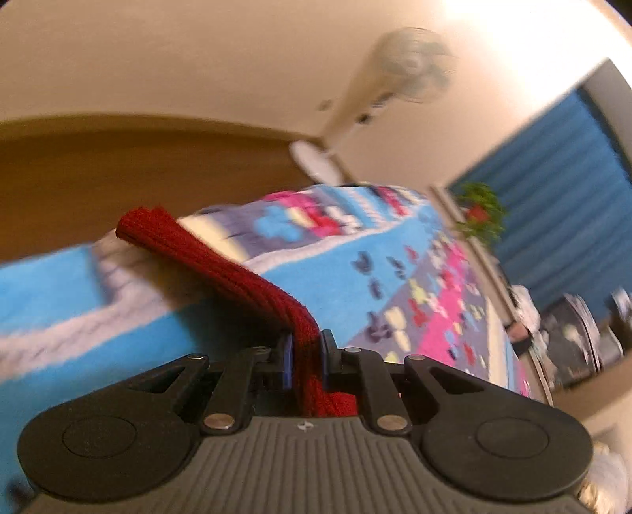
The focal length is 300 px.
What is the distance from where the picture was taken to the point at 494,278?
160.6cm

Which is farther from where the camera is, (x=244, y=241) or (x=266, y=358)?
(x=244, y=241)

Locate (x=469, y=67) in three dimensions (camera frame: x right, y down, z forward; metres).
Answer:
(0.981, -1.191, 1.283)

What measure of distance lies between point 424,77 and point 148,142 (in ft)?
4.45

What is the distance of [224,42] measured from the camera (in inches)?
32.53

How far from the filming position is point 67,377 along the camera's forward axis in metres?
0.12

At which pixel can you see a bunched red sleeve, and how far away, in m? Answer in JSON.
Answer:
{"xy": [221, 265], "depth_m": 0.163}

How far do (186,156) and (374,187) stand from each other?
79.5 cm

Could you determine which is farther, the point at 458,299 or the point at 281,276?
the point at 458,299

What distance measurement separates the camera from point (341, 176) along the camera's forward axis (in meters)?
1.87

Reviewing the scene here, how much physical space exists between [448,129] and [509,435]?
6.052ft

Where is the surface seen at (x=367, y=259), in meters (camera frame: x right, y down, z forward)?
(0.097, -0.007, 0.466)

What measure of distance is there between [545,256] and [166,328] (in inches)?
102.51

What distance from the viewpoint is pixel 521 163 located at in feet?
5.82

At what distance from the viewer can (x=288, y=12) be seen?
82.6cm

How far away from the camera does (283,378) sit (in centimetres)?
9.4

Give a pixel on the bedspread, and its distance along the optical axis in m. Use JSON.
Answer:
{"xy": [348, 253], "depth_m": 0.427}

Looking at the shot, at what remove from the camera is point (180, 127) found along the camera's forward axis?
1.09 metres

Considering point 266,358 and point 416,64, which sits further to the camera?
point 416,64
